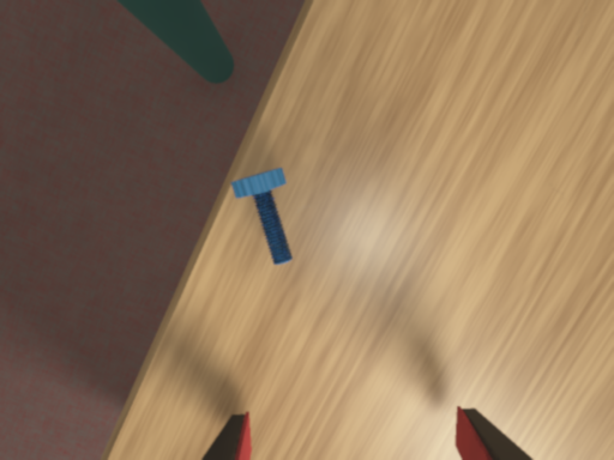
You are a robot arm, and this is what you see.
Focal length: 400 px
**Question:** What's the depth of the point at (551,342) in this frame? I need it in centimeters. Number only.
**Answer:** 10.8

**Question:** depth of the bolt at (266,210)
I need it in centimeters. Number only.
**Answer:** 9.0

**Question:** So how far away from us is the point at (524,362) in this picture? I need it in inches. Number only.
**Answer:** 4.3

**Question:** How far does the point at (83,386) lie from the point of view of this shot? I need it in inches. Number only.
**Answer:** 43.9

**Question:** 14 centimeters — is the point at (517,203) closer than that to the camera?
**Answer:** Yep

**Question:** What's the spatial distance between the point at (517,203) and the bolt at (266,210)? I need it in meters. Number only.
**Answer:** 0.063

